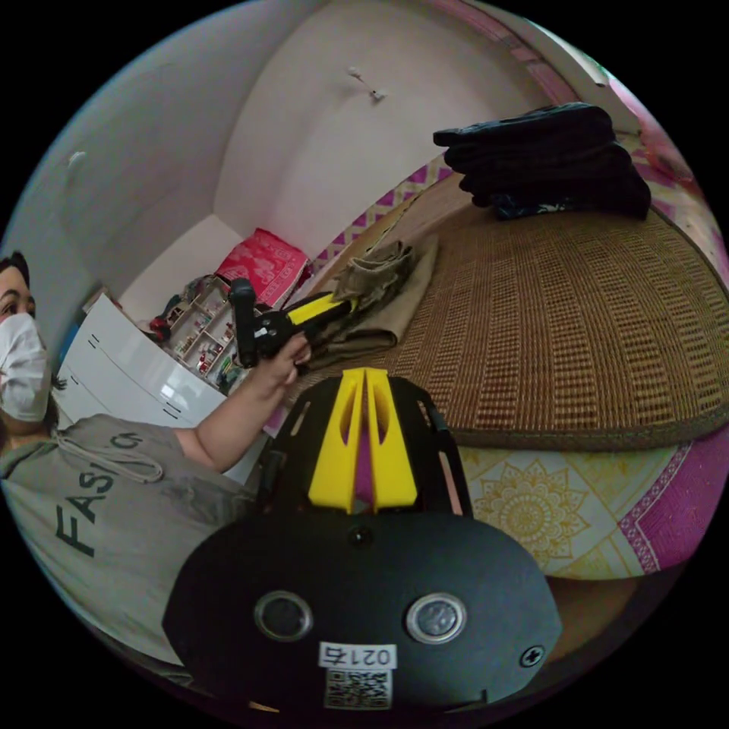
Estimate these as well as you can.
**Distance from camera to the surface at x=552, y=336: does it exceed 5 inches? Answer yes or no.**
yes

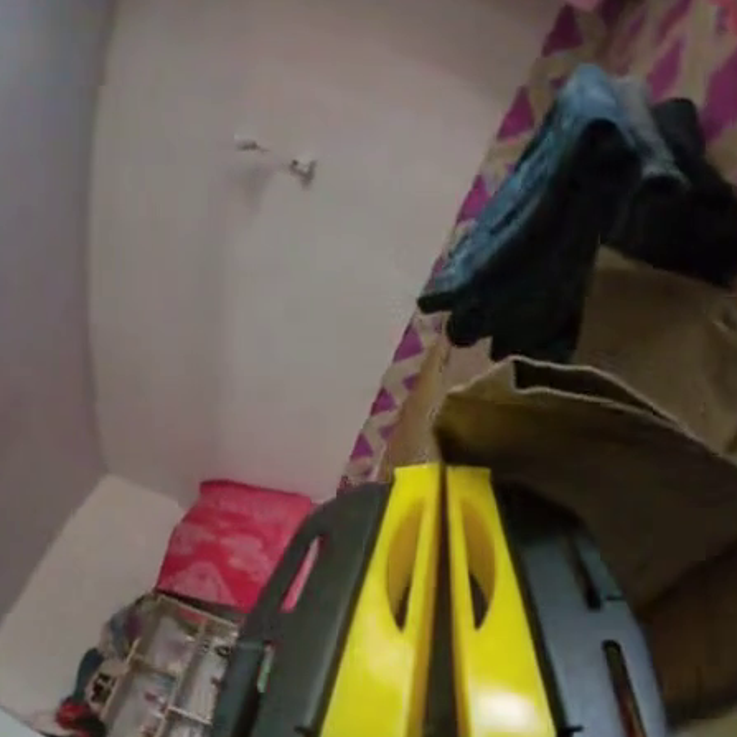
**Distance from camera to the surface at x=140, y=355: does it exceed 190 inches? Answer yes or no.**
no

